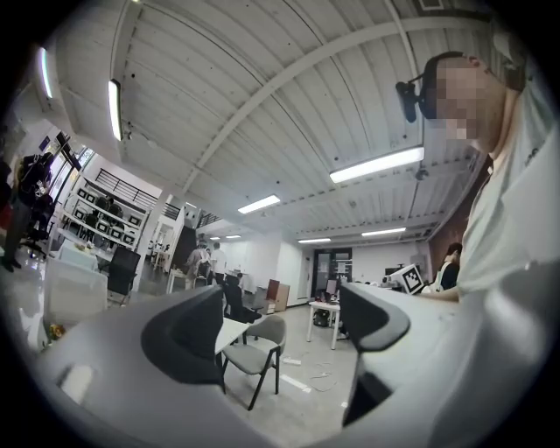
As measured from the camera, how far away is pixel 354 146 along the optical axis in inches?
61.76

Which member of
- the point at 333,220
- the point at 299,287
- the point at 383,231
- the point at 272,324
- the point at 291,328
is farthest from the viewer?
the point at 299,287

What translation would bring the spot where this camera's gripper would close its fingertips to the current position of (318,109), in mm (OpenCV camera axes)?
(406, -1366, 1118)

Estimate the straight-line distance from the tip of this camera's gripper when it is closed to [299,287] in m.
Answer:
5.846

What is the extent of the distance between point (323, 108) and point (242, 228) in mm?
5127

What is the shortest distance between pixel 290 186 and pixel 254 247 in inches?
142.01

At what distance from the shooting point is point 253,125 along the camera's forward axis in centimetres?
152.1

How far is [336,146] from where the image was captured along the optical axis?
1642 millimetres

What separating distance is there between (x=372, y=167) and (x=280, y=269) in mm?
4172

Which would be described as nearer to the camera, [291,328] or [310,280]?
[291,328]

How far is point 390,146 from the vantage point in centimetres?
138.7

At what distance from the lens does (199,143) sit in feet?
5.985

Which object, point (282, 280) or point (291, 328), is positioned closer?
point (291, 328)

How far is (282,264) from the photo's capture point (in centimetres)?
467.3

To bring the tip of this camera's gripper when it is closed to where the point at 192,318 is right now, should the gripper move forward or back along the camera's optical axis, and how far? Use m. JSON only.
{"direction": "back", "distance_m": 0.061}

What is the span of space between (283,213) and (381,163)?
2373mm

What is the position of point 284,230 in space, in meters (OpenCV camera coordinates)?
(0.087, 0.329, 5.021)

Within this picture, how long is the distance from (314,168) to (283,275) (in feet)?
12.595

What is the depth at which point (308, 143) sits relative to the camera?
1.679 meters

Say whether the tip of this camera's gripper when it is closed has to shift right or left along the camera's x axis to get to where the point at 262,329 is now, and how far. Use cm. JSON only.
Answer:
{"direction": "left", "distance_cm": 22.0}

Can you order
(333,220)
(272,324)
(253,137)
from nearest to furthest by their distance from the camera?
1. (272,324)
2. (253,137)
3. (333,220)

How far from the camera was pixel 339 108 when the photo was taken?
1150 millimetres

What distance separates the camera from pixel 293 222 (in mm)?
4407

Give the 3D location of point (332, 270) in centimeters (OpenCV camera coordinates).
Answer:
(222.0, 215.6, 538.2)

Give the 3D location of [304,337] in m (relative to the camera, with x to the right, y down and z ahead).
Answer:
(0.446, 2.402, 2.191)

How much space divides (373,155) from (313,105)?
1134 millimetres

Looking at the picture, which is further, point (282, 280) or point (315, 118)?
point (282, 280)
